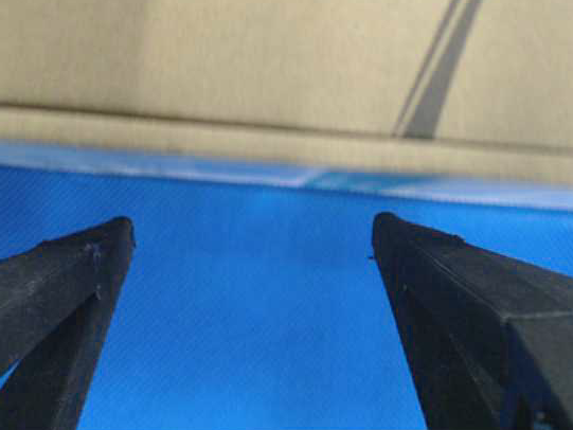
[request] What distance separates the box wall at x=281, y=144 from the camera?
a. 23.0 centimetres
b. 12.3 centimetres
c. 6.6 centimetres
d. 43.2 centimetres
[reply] b.
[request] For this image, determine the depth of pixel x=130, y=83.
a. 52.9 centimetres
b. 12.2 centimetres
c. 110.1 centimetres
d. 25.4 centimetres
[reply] b.
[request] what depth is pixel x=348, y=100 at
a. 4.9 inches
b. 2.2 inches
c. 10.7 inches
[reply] a.
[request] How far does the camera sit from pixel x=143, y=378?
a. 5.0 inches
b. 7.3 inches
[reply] b.
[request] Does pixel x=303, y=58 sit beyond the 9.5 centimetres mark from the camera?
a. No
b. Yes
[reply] b.
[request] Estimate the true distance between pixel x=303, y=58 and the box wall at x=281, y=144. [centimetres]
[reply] 1.6 centimetres
